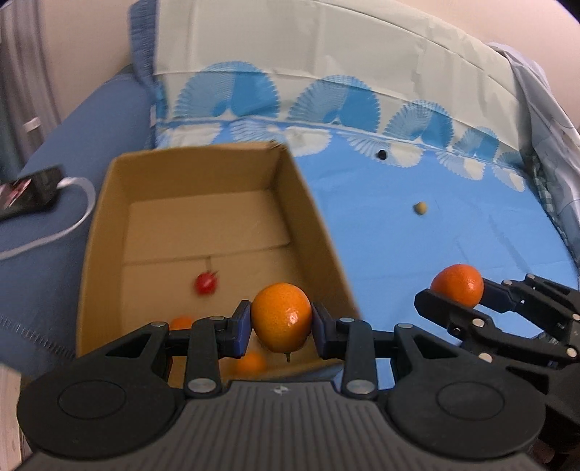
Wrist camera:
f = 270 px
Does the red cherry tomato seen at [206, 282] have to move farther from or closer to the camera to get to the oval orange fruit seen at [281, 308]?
closer
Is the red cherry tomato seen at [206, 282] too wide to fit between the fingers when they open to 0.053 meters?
no
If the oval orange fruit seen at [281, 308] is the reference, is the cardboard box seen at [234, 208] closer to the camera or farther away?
farther
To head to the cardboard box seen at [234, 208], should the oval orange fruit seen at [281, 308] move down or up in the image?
up
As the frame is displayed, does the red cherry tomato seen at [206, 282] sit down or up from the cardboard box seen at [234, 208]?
down
